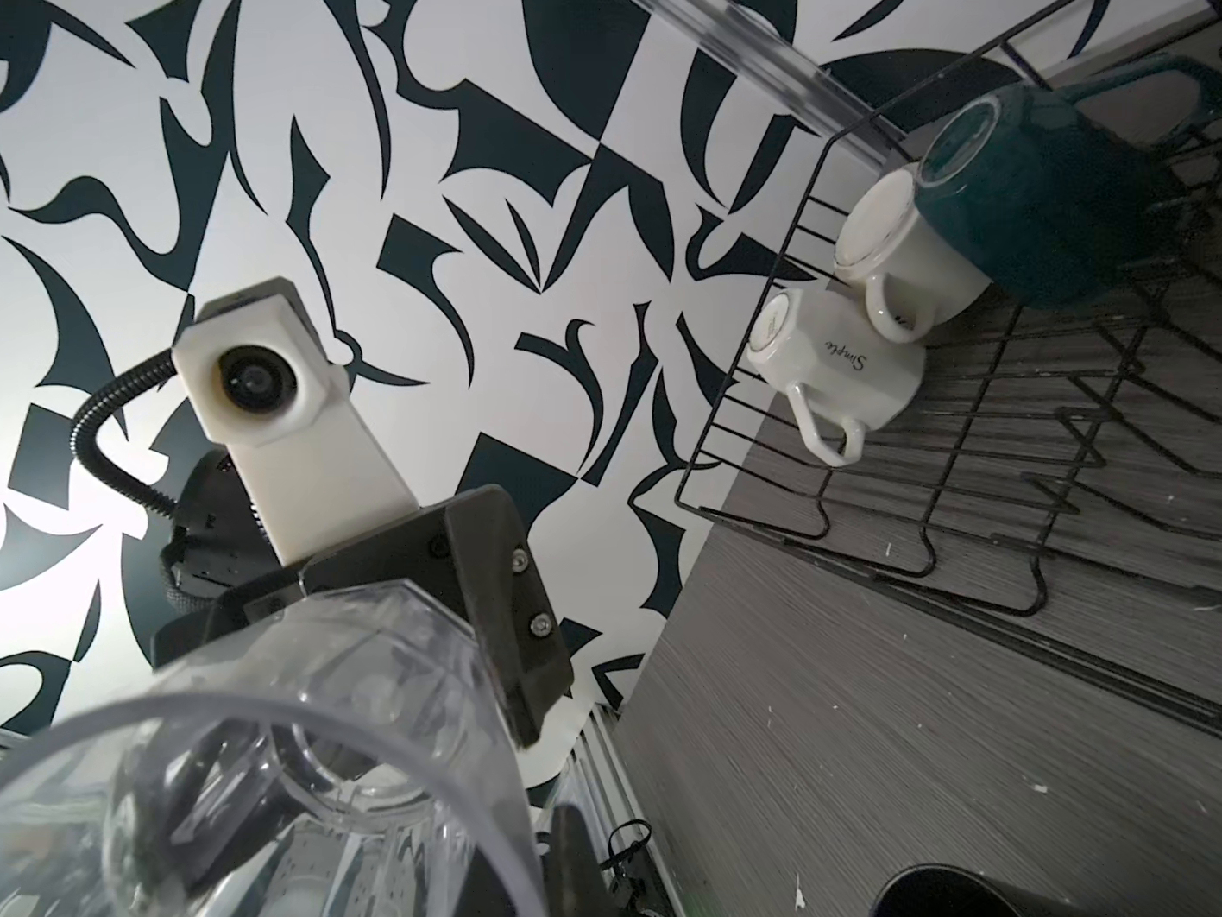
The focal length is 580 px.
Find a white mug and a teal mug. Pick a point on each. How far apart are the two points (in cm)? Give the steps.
White mug: pixel (848, 379), depth ≈ 42.9 cm
Teal mug: pixel (1049, 199), depth ≈ 30.4 cm
Difference in the image plane ≈ 7.4 cm
Depth difference = 42.9 − 30.4 = 12.5 cm
Straight-line distance = √(difference in the image plane² + depth difference²) = √(7.4² + 12.5²) = 14.5 cm
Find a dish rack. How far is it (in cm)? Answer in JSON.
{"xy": [1124, 494], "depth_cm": 31.1}
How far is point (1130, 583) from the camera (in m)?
0.296
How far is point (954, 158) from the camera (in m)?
0.317
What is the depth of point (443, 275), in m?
0.631
